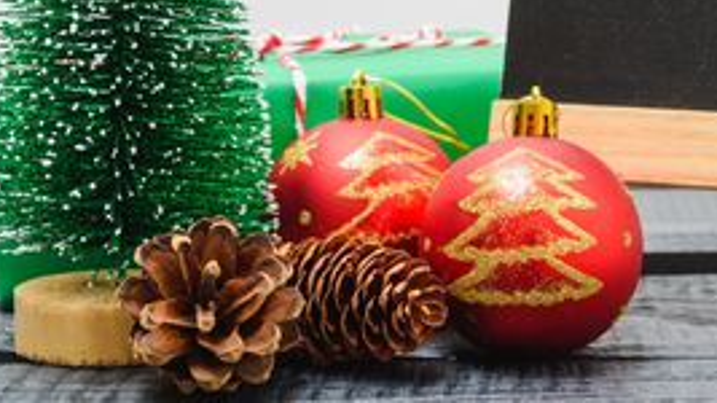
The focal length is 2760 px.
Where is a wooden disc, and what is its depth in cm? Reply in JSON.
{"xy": [73, 321], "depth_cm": 77.0}
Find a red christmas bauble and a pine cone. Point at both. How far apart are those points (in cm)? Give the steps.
Red christmas bauble: at (533, 243), depth ≈ 74.8 cm
Pine cone: at (210, 304), depth ≈ 73.9 cm
Offset in the image plane ≈ 8.8 cm
Depth offset = 74.8 - 73.9 = 0.9 cm
Distance = sqrt(offset in the image plane^2 + depth offset^2) = sqrt(8.8^2 + 0.9^2) = 8.8 cm
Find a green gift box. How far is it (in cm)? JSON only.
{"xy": [326, 63], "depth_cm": 94.1}
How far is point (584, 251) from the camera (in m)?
0.748
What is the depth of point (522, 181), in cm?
75.4
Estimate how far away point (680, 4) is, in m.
0.828
